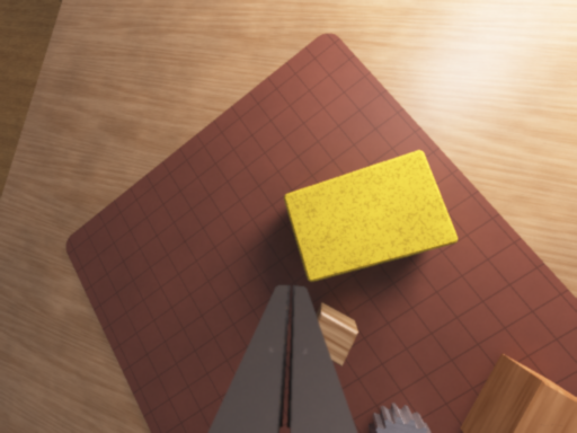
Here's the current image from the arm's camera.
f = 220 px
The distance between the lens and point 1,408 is 26 cm.
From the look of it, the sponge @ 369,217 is 17 cm from the camera.
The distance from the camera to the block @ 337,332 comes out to 18 cm.
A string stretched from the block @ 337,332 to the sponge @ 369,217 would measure 10 cm.
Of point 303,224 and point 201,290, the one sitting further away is point 201,290.
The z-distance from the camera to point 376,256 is 17 cm.
